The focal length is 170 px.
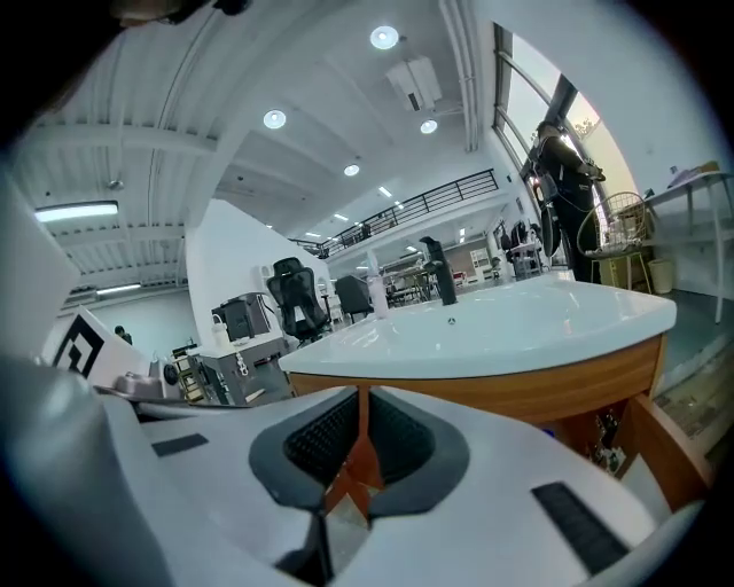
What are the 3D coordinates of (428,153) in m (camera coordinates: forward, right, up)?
(4.762, 2.152, 5.145)

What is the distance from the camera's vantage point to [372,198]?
22.820 ft

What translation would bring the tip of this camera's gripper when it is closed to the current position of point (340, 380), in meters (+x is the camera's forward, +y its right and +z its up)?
(0.127, -0.031, -0.061)

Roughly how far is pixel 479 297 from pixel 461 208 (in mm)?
5870

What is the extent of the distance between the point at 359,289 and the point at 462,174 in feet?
20.174

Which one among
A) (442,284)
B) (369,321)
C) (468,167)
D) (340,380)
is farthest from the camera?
(468,167)

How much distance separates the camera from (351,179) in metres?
6.064

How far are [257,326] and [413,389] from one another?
260.9 cm

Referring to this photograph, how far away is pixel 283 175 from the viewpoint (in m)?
5.186

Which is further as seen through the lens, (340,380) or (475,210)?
(475,210)

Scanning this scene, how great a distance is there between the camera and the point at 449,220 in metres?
5.051

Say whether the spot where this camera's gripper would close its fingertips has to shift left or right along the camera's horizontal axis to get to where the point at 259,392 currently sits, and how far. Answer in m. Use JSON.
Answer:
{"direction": "left", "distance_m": 0.650}

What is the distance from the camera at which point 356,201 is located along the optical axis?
22.835 ft

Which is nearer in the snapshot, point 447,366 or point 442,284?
point 447,366

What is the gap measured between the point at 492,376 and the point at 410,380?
0.086 m

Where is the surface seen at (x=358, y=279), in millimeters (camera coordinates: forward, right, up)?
(1779, -85, 221)

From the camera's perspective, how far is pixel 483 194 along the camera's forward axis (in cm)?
423.8

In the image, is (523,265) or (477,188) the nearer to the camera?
(523,265)

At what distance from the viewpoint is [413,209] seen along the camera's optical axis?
5691 mm

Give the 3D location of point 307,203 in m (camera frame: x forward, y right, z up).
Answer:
(6.926, -2.618, 4.343)

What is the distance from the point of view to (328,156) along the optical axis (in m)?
4.927

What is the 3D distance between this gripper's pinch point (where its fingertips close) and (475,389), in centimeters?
12.7

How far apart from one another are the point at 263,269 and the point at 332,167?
15.680ft

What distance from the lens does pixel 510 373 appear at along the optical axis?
0.413 feet

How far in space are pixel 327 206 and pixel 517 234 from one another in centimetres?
727.7

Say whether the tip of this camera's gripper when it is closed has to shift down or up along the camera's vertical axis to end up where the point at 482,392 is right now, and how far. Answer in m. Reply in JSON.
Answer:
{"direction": "down", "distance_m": 0.039}

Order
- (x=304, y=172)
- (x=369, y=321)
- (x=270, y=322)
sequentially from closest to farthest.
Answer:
(x=369, y=321) → (x=270, y=322) → (x=304, y=172)
